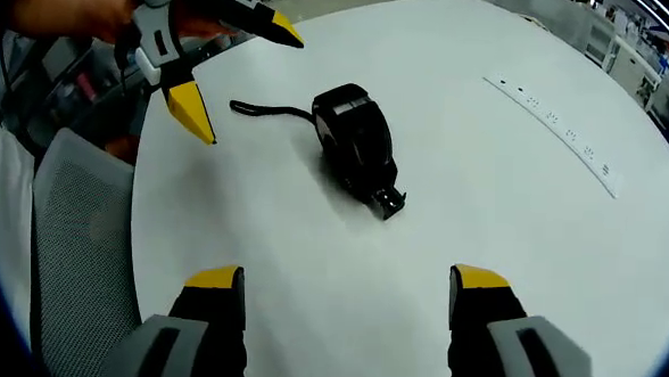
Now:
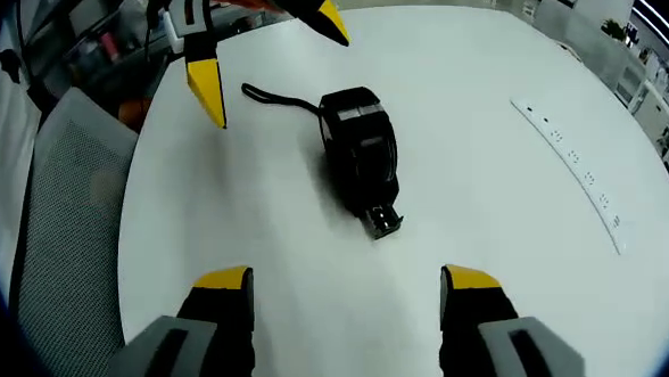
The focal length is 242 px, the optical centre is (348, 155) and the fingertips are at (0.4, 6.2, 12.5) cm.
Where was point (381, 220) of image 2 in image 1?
[387, 201]
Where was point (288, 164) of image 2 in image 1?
[287, 168]
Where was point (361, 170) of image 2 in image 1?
[362, 156]
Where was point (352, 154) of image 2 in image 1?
[352, 144]
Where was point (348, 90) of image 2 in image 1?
[338, 88]
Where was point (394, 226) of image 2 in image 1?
[399, 204]
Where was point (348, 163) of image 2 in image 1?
[349, 154]
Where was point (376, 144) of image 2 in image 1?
[369, 131]
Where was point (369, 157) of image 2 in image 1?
[367, 143]
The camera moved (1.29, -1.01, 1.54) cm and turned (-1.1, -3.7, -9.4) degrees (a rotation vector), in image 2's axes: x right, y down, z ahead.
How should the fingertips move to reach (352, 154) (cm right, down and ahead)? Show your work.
In image 1: (352, 144)
Lens distortion: small
With the camera's turn undone = (352, 144) rotated by (1.1, 3.7, 9.4) degrees = (370, 141)
Shift in x = 370 − 352 = 18 px
Pixels from centre = 370 − 348 = 22 px
Depth = (focal length × move right − pixels from centre × move ahead) / shift = (242 × 1.29 − 22 × 1.54) / 18 = (312.18 − 33.88) / 18 = 278.3 / 18 = 15.5 cm
Right of the camera = (x − centre x) × depth / focal length = (352 − 348) × 15.5 / 242 = 0.3 cm
Down from the camera = (y − centre y) × depth / focal length = (154 − 155) × 15.5 / 242 = -0.1 cm
From the fingertips = (right, down, depth) − fingertips = (0.3, -0.1, 15.5) − (0.4, 6.2, 12.5) = (-0.1, -6.3, 3.0) cm
Would the fingertips close on that exact spot? no
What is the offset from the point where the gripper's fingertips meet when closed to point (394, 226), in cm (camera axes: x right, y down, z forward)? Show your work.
In image 1: (399, 204)
Lens distortion: small
With the camera's turn undone = (399, 204) rotated by (1.1, 3.7, 9.4) degrees = (407, 209)
Shift in y = 209 − 226 = -17 px
Pixels from centre = 209 − 155 = 54 px
Depth = (focal length × move down − pixels from centre × move ahead) / shift = (242 × (-1.01) − 54 × 1.54) / (-17) = (-244.42 − 83.16) / (-17) = -327.58 / (-17) = 19.3 cm
Right of the camera ≈ 3.8 cm
Down from the camera ≈ 5.8 cm
From the fingertips = (right, down, depth) − fingertips = (3.8, 5.8, 19.3) − (0.4, 6.2, 12.5) = (3.4, -0.4, 6.8) cm
Would the fingertips close on that exact spot? no
